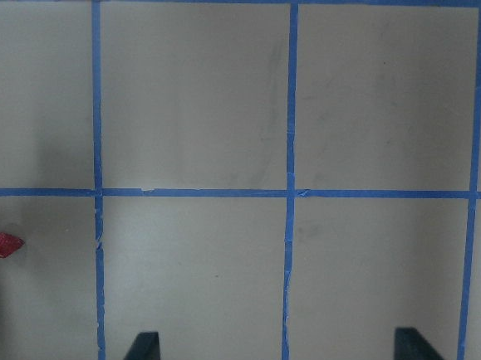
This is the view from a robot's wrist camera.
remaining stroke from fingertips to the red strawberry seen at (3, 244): 301 mm
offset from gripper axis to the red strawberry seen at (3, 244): 308 mm left and 27 mm down
